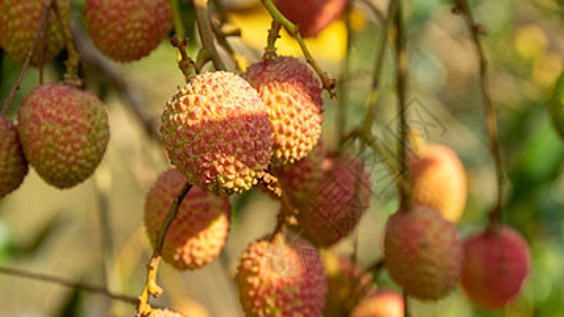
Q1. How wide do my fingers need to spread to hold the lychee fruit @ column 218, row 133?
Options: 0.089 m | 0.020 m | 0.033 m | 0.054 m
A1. 0.033 m

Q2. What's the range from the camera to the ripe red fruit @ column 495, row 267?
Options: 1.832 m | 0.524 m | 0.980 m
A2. 0.524 m

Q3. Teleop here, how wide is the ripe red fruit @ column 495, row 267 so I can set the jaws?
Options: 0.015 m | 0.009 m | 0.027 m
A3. 0.027 m

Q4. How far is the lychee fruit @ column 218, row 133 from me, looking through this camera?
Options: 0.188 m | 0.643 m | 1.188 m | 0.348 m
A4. 0.348 m

